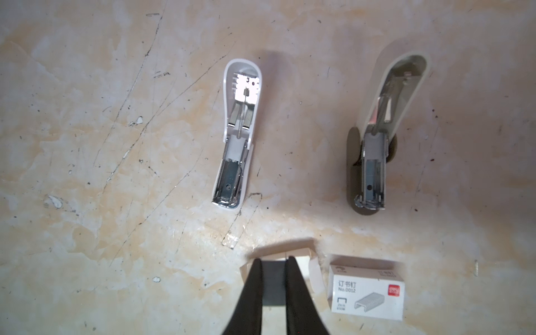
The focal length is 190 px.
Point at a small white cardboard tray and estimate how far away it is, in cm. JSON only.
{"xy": [315, 271], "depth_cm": 15.2}
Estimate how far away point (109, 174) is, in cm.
18.1
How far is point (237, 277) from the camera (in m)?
0.173
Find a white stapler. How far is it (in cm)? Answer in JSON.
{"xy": [237, 136], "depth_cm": 15.2}
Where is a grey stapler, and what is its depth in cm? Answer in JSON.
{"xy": [377, 145], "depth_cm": 13.6}
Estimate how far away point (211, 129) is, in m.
0.170
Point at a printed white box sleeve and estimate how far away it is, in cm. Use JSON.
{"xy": [366, 287], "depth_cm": 14.6}
